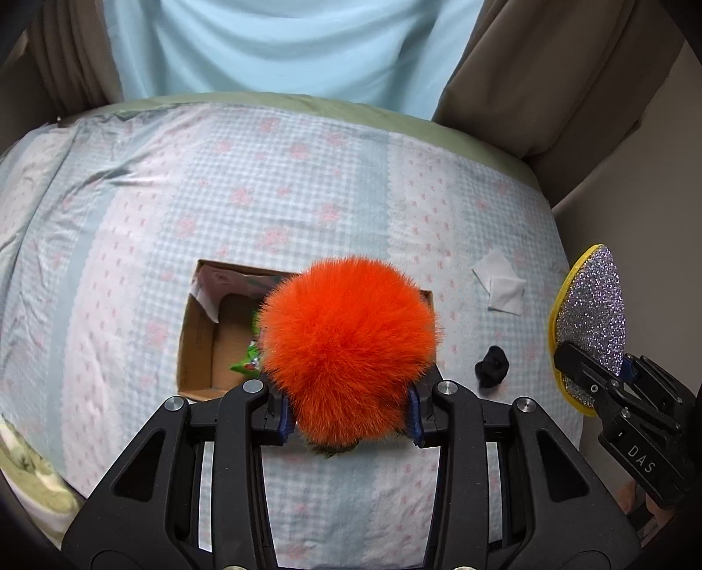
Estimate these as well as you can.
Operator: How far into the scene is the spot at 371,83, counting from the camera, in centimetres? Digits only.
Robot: 77.7
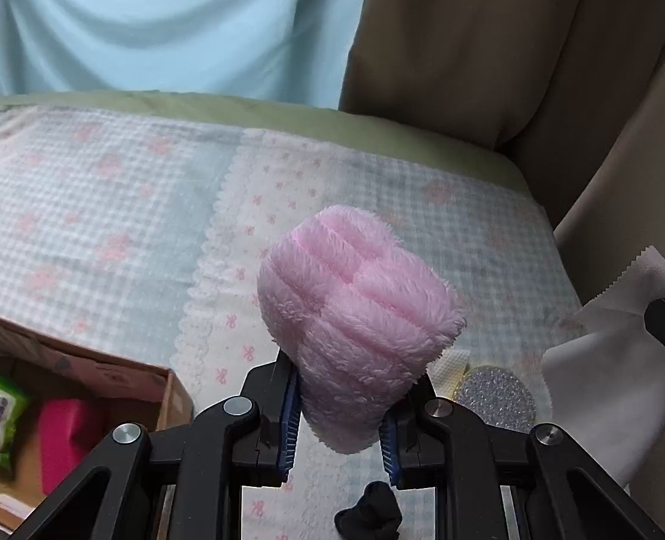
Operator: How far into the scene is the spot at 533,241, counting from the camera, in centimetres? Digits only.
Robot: 52.4
